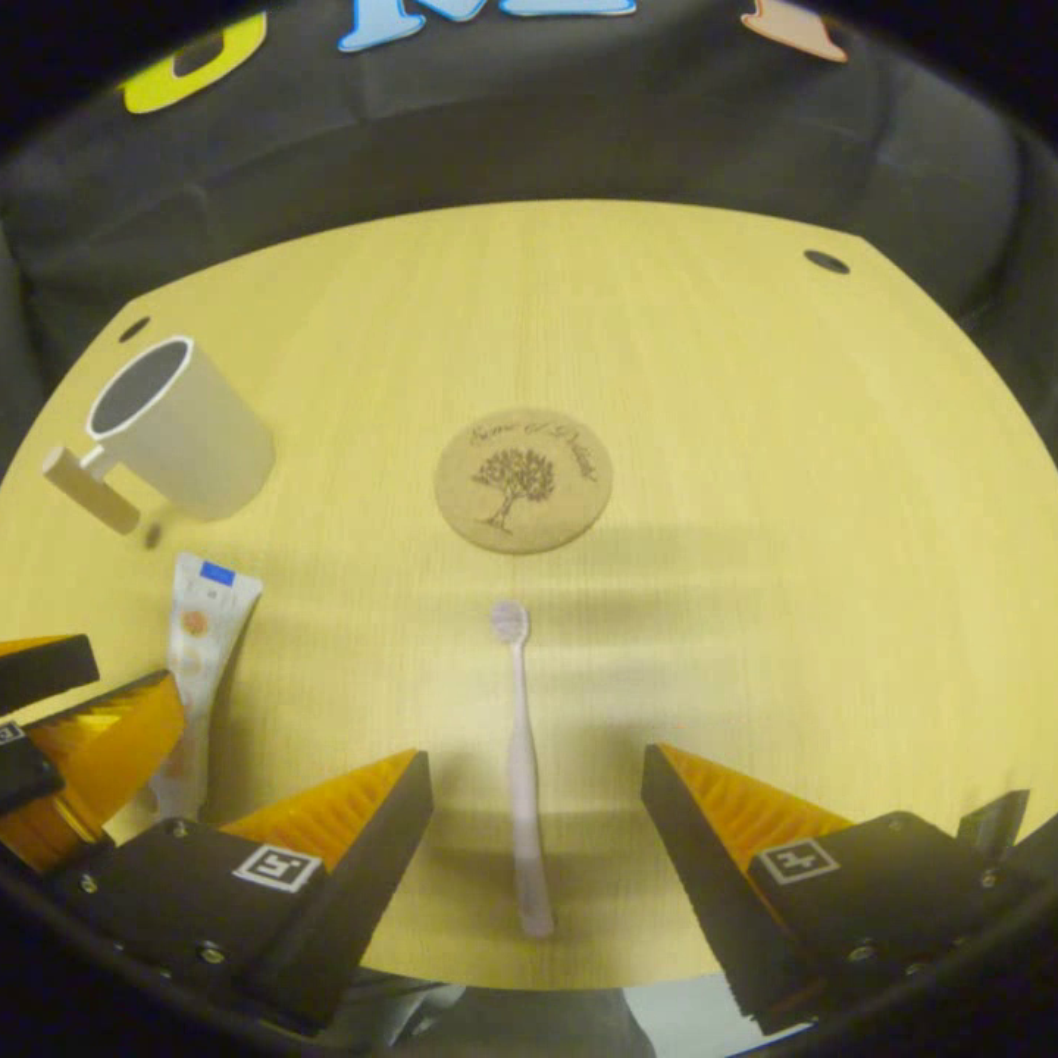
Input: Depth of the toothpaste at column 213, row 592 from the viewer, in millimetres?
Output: Its depth is about 210 millimetres.
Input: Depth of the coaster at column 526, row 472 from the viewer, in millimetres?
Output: Its depth is about 263 millimetres.
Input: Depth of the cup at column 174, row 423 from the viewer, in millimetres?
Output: Its depth is about 180 millimetres.
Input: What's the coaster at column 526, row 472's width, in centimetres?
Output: It's about 9.9 centimetres across.
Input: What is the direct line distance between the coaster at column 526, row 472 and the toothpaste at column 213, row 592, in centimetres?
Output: 19.1 centimetres or so.
